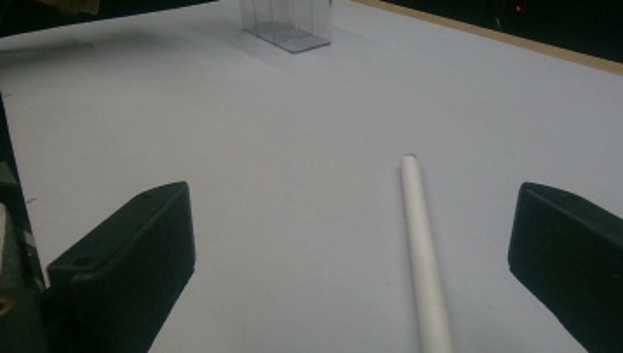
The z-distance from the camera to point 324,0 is 44 cm.
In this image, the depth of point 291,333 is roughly 16 cm.
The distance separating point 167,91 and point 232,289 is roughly 25 cm.
